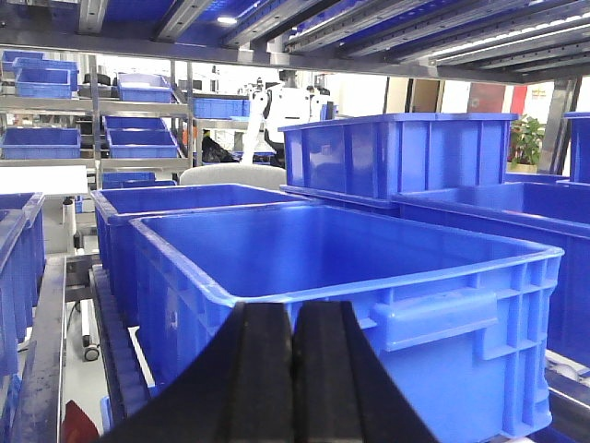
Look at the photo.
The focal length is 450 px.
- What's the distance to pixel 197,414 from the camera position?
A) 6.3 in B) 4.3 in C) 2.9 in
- C
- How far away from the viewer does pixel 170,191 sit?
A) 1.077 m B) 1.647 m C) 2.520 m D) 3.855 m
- A
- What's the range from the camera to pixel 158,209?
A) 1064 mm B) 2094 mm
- A
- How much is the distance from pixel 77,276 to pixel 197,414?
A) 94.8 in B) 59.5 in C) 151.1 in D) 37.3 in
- D
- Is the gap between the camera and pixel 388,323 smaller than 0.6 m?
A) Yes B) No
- A
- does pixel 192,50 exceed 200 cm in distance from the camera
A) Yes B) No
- B
